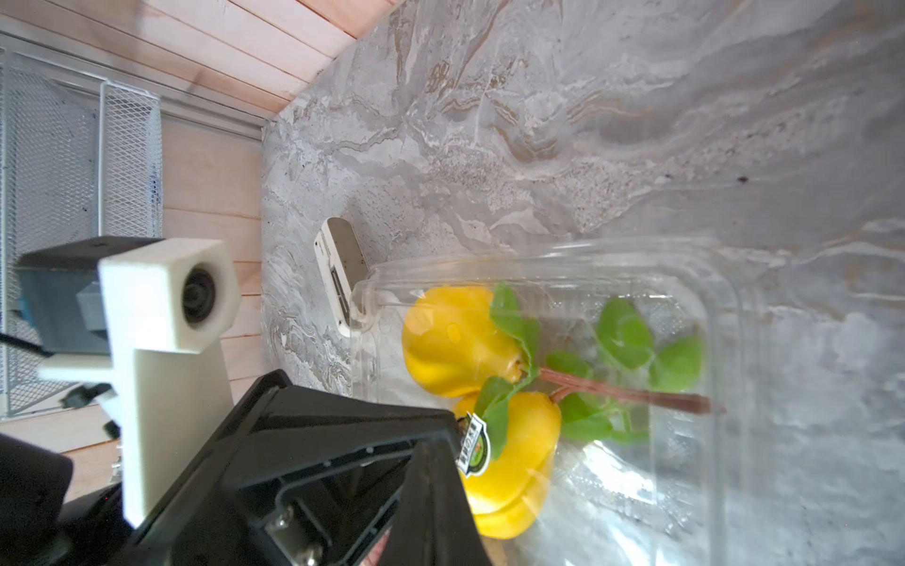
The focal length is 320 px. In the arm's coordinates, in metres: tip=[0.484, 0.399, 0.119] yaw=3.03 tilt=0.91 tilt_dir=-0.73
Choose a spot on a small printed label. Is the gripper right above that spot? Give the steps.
Small printed label: pixel (473, 443)
Going straight down, the gripper lands at: (501, 425)
Gap right in the image: about -0.006 m
Gap up in the image: about -0.005 m
Image right, in the arm's axes = (cos(yaw), sin(yaw)) = (cos(3.03), sin(3.03)) = (-0.994, 0.111)
Image up, in the arm's axes = (-sin(yaw), cos(yaw)) = (-0.111, -0.994)
Move = gap right * image right + gap up * image up = -0.006 * (-0.994, 0.111) + (-0.005) * (-0.111, -0.994) = (0.007, 0.004) m
Goal = tip + move = (0.484, 0.399) + (0.007, 0.004) = (0.491, 0.403) m
Length of the move = sqrt(0.007^2 + 0.004^2) = 0.008 m
Lined up (within 0.02 m)? 0.008 < 0.02, so yes
